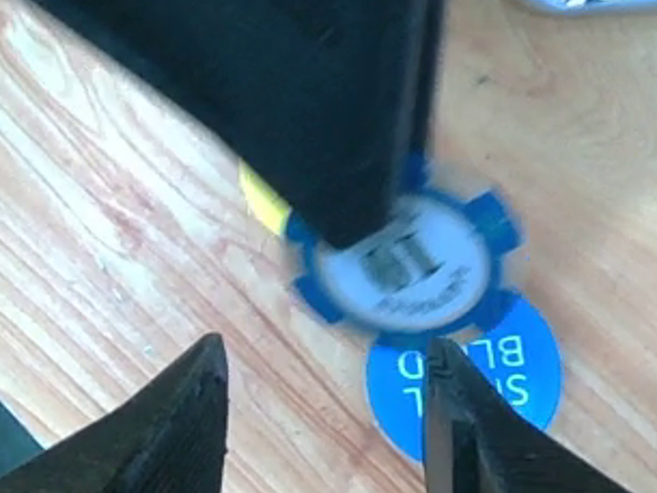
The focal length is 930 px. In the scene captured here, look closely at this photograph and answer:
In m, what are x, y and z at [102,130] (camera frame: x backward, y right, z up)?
(-0.261, -0.063, 0.032)

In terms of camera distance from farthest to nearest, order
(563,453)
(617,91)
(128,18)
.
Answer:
1. (617,91)
2. (128,18)
3. (563,453)

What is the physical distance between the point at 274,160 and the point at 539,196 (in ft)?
0.433

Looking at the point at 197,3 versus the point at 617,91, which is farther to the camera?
the point at 617,91

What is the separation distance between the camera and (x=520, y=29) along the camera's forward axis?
249 millimetres

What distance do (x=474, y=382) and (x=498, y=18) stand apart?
6.05 inches

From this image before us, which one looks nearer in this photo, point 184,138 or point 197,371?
point 197,371

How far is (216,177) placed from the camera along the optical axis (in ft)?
0.840

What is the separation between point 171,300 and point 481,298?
0.409 ft

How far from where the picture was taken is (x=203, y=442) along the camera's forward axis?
0.121 m

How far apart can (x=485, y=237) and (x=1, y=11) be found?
0.597 ft

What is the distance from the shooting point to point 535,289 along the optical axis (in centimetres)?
24.4

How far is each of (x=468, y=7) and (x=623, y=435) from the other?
0.121 metres

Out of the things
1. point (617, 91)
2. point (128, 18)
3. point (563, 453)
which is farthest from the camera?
point (617, 91)

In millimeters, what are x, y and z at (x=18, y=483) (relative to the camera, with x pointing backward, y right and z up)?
(-90, -30, -23)

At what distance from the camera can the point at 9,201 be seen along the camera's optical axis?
10.34 inches

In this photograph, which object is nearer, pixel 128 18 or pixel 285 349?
pixel 128 18

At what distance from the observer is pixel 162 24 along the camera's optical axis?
0.385ft

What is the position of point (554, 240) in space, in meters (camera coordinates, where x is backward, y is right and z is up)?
(-0.244, 0.060, 0.002)

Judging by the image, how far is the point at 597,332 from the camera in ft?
0.790

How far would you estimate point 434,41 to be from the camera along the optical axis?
4.66 inches

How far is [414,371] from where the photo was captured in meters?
0.240

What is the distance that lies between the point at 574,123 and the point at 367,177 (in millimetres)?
133
